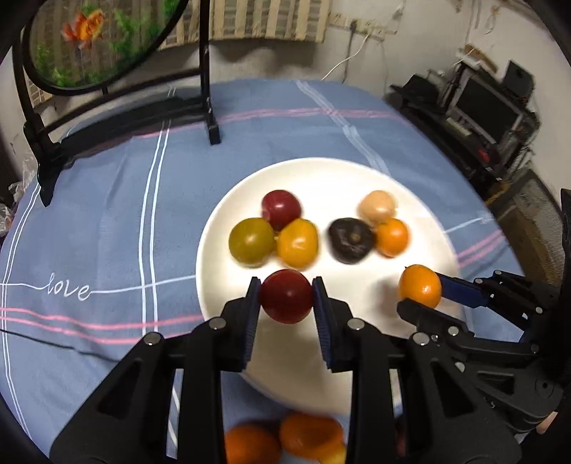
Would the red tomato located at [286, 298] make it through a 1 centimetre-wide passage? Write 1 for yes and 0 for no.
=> 0
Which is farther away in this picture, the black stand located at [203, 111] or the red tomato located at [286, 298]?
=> The black stand, by depth.
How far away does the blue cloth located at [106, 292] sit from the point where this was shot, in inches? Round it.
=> That's 6 inches.
